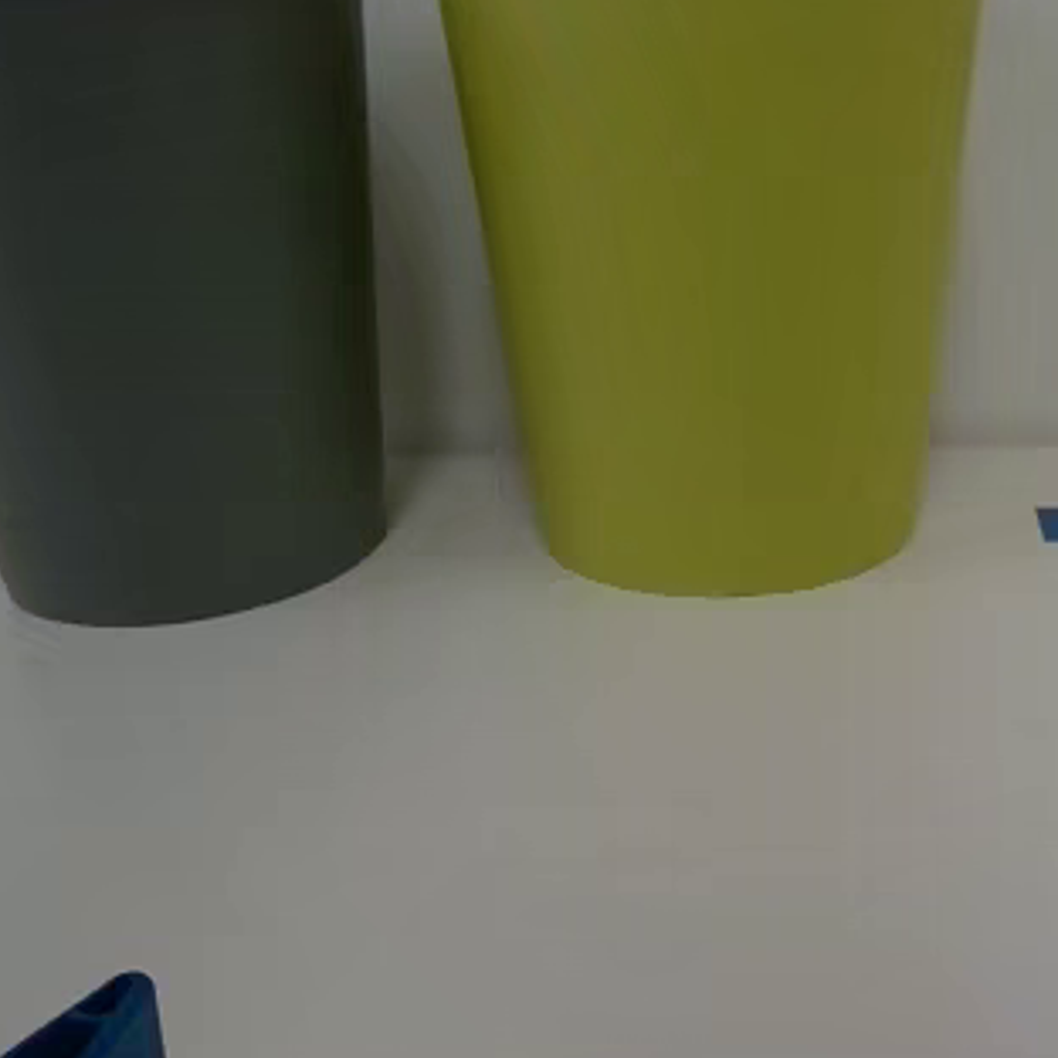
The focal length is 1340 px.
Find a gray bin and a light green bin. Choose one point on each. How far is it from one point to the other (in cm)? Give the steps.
Gray bin: at (133, 266), depth ≈ 43.5 cm
Light green bin: at (717, 222), depth ≈ 43.2 cm
Difference in the image plane ≈ 19.2 cm
Depth difference = 43.5 − 43.2 = 0.3 cm
Distance = √(difference in the image plane² + depth difference²) = √(19.2² + 0.3²) = 19.2 cm
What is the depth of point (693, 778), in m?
0.385
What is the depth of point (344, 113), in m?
0.475
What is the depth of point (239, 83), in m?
0.426
